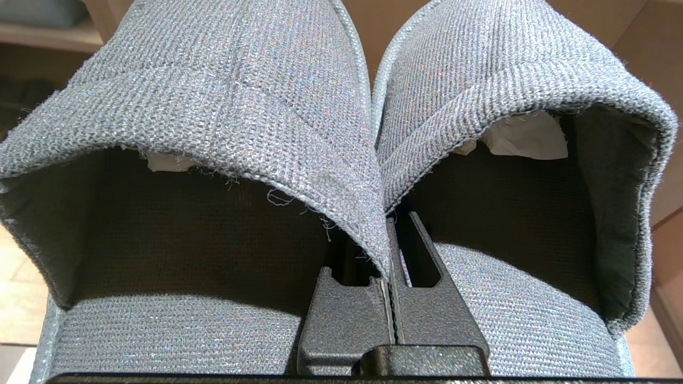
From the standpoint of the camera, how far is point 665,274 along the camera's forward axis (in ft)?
2.657

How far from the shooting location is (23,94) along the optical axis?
3.023ft

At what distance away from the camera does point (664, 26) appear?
33.44 inches

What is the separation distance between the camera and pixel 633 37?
0.933 metres

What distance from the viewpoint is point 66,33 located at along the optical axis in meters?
0.568

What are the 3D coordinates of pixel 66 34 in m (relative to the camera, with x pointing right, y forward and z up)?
(-0.460, 0.567, 0.262)

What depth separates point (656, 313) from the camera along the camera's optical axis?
81.0 centimetres

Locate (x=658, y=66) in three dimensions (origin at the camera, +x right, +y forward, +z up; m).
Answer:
(0.783, 0.854, 0.316)

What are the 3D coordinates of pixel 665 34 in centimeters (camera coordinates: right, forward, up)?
(79.0, 84.5, 39.0)

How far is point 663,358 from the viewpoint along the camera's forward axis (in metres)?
0.750

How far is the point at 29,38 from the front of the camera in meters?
0.560

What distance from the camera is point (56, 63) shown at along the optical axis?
1032 millimetres
